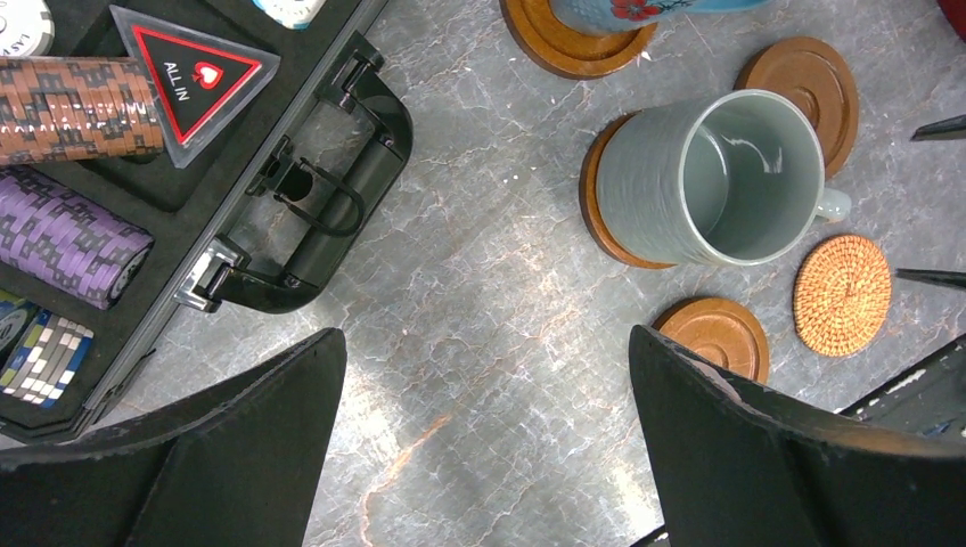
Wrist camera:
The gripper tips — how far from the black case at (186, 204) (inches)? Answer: 6.6 inches
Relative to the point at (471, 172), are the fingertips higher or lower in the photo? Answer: lower
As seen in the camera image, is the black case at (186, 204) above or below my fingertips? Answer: above
